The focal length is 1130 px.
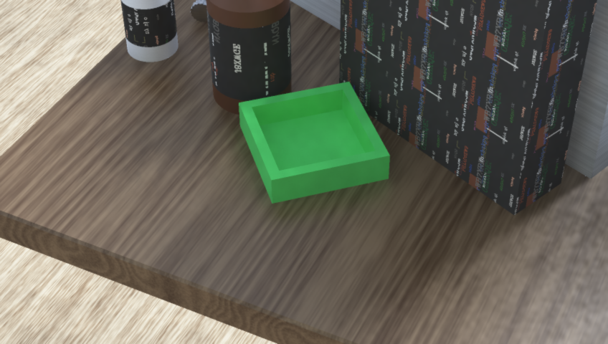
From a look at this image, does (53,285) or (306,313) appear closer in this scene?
(306,313)

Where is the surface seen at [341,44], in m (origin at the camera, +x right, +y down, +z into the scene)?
(0.029, -0.098, 0.866)

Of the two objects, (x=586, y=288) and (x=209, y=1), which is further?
(x=209, y=1)

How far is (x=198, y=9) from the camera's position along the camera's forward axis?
96.9 cm

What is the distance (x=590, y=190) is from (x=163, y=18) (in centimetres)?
36.2

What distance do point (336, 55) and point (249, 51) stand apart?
121mm

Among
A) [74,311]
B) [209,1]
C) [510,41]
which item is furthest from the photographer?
[74,311]

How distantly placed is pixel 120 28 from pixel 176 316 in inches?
34.98

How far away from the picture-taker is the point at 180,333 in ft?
6.267

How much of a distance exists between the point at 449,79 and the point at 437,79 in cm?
1.3

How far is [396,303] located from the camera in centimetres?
73.6

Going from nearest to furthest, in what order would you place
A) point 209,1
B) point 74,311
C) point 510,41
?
point 510,41 → point 209,1 → point 74,311

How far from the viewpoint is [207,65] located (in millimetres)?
931

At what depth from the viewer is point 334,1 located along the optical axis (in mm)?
954

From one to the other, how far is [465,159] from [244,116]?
0.168 meters

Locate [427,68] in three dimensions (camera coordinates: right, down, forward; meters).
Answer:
(0.087, -0.073, 0.797)

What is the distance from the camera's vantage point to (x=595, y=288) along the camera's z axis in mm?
745

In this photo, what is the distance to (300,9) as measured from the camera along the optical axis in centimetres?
99.1

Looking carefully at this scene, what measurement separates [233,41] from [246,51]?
0.012 metres

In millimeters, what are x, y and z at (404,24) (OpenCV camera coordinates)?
(70, -104, 795)

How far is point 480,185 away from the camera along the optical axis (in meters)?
0.811

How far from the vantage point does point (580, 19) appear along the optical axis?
0.713m

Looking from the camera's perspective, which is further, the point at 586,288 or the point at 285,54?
the point at 285,54
